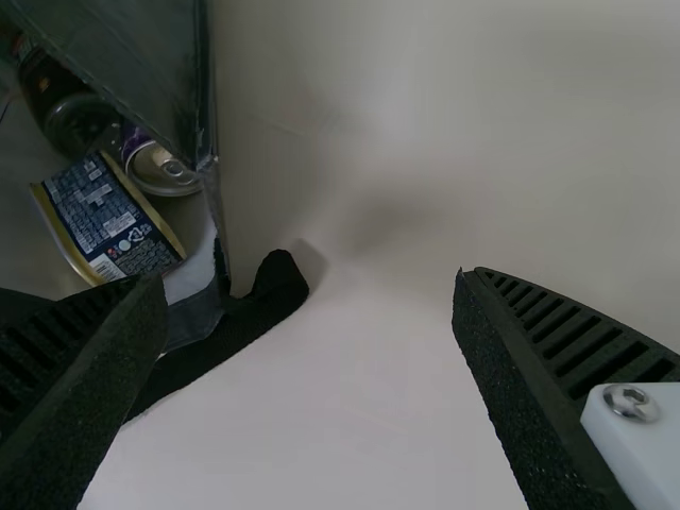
Relative to the camera, the point at x=206, y=136 sits at a depth of 15.4 centimeters.
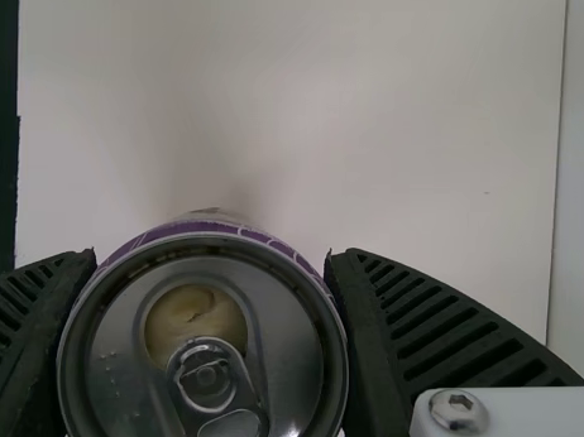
Relative to the camera, the can at x=204, y=371 sits at a depth of 9.0 centimeters.
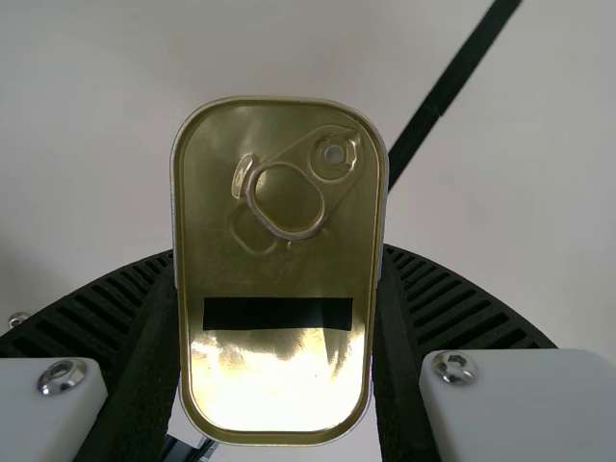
Relative to the camera, the point at x=208, y=125 sits at a depth of 9.5 centimeters.
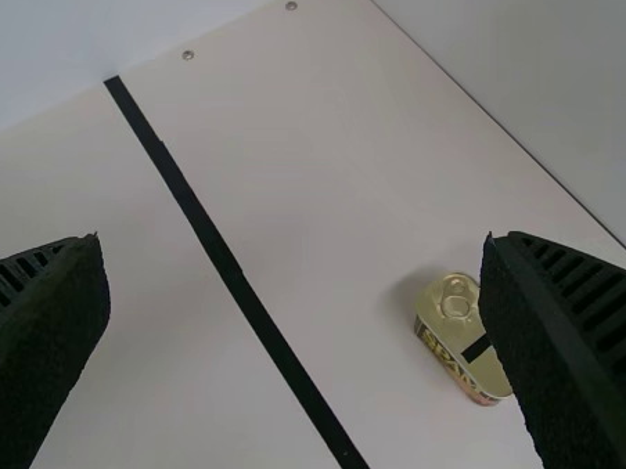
Relative to the camera, the point at x=549, y=234 sits at a depth of 49.7 centimeters.
